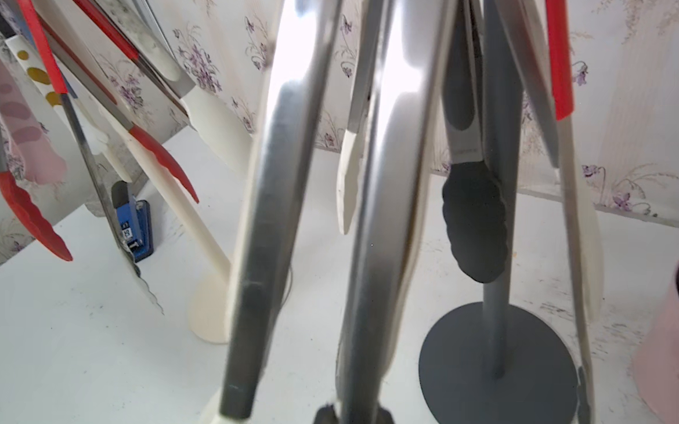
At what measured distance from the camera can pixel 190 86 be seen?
32.1 cm

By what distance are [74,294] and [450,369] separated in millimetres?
549

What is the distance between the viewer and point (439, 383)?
1.214 ft

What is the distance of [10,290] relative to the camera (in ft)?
2.127

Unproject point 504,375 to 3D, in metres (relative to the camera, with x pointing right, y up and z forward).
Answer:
(0.153, -0.141, 0.357)

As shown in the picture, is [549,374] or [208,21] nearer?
[549,374]

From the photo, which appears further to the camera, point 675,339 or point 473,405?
point 473,405

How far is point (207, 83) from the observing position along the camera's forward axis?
2.832ft

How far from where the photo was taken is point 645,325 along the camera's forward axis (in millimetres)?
361

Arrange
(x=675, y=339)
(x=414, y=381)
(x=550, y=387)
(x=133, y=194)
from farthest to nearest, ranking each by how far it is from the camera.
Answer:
(x=133, y=194), (x=414, y=381), (x=550, y=387), (x=675, y=339)

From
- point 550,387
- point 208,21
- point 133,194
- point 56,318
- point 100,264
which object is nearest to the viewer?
point 550,387

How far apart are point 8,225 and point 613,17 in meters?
0.994

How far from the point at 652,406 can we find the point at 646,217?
0.243 m

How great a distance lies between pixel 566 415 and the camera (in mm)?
324

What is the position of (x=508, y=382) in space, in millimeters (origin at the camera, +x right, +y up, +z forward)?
(155, -145, 352)

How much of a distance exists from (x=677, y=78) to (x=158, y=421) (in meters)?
0.636

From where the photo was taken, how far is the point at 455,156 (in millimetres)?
204

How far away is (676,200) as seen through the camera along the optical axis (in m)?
0.452

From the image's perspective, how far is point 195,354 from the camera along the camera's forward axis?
46.8 cm

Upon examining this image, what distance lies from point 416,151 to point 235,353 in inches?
2.24

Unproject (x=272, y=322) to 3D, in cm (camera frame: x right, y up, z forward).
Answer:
(-1.5, -2.3, 8.8)

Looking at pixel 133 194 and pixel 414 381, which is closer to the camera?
pixel 414 381

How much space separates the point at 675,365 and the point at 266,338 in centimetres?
32.2
